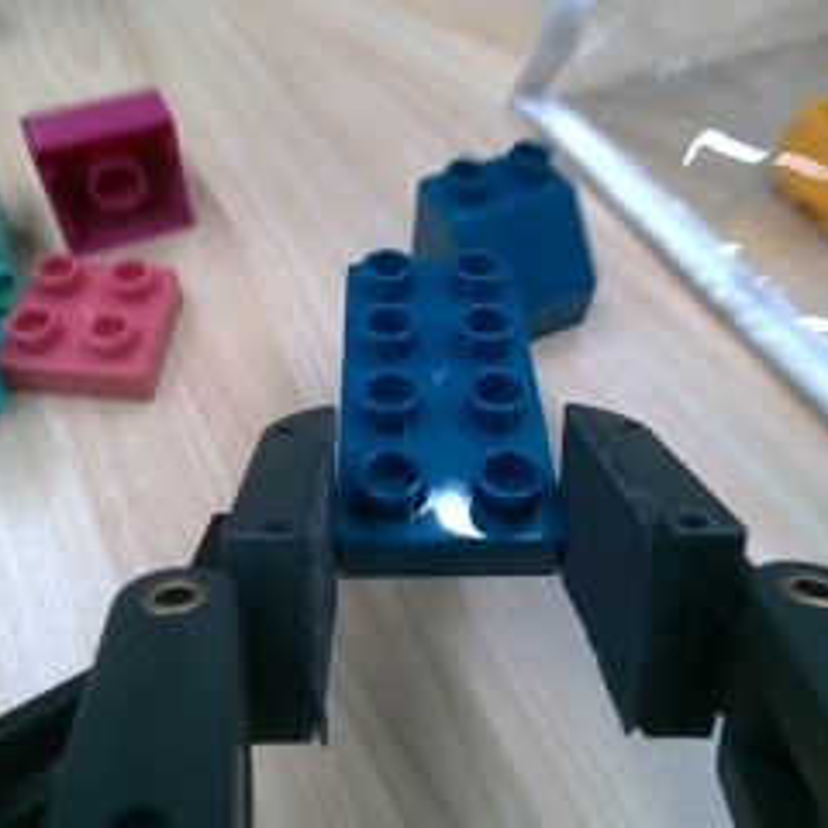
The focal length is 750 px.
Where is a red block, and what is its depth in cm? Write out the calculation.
Pixel: (91, 319)
Endpoints: (11, 319), (169, 332)
Apparent size = sqrt((169 - 11)**2 + (332 - 319)**2) = 159 px
Real size ~ 3.2 cm
Distance = focal length * real size / apparent size = 750 * 3.2 / 159 = 15.1 cm
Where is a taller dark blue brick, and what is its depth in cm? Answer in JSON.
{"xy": [446, 481], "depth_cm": 9.8}
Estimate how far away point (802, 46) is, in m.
0.26
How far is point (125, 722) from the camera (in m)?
0.05
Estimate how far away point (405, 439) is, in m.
0.11
